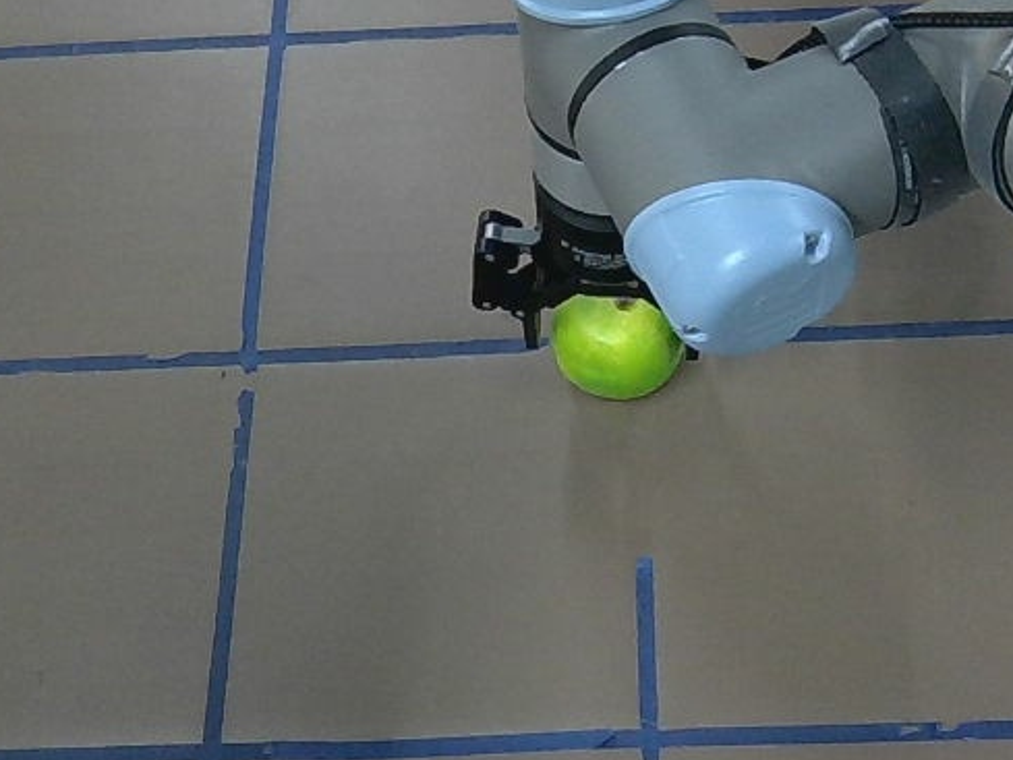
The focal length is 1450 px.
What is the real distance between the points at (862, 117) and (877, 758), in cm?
39.3
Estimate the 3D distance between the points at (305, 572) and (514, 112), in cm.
33.0
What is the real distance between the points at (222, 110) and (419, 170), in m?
0.15
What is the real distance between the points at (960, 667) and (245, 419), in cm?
44.0
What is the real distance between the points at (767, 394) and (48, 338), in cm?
44.9
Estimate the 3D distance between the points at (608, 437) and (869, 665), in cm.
19.9
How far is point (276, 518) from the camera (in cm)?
85.0
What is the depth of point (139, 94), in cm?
98.4
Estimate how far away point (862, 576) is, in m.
0.82
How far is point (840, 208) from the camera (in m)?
0.53
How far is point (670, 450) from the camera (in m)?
0.85
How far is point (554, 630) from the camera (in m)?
0.81
